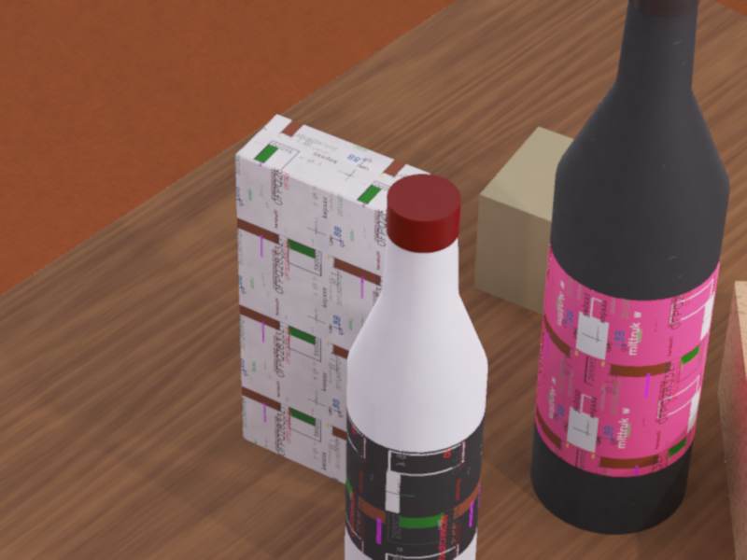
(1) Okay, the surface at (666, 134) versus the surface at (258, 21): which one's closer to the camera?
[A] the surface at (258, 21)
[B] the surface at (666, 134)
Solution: [B]
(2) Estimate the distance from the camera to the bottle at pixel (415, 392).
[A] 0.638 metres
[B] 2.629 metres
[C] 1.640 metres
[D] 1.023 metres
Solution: [D]
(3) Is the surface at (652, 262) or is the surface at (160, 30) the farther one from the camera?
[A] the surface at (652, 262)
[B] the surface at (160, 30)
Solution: [B]
